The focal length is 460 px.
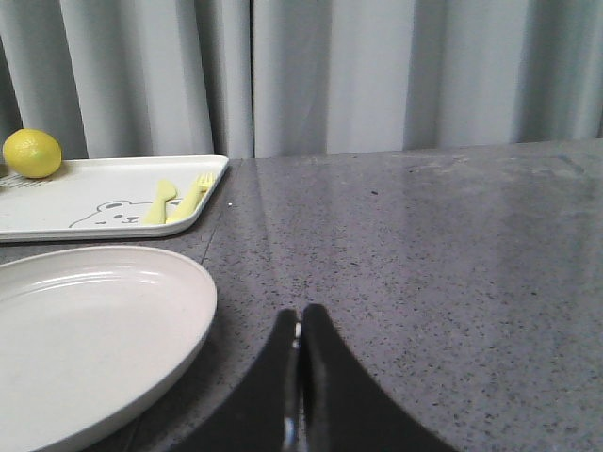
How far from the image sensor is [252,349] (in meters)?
0.276

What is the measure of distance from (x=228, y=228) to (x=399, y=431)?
1.309 feet

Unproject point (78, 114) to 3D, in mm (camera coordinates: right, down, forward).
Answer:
(-344, -158, 732)

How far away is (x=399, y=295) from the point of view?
1.065 feet

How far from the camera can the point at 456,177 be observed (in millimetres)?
574

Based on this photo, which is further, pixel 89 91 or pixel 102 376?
pixel 89 91

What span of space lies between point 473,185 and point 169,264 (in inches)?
14.58

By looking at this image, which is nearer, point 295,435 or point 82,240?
point 295,435

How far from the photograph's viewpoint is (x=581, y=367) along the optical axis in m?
0.250

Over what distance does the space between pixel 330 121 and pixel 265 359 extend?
64.9cm

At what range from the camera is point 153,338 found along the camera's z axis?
0.953ft

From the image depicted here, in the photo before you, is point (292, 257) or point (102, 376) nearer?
point (102, 376)

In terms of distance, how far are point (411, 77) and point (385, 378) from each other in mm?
525

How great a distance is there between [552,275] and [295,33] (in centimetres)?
46.9

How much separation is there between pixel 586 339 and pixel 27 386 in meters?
0.315

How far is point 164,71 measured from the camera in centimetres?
66.8

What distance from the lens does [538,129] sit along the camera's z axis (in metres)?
0.737

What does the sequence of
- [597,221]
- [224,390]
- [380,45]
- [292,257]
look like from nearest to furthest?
1. [224,390]
2. [292,257]
3. [597,221]
4. [380,45]

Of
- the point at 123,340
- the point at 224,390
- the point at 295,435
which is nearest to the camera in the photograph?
the point at 295,435

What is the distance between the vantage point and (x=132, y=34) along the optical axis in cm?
66.3

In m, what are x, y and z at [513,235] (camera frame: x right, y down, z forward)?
(0.187, 0.018, 0.408)

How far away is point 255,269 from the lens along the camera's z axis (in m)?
0.371

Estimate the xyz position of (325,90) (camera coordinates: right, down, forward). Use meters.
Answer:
(0.040, -0.186, 0.694)
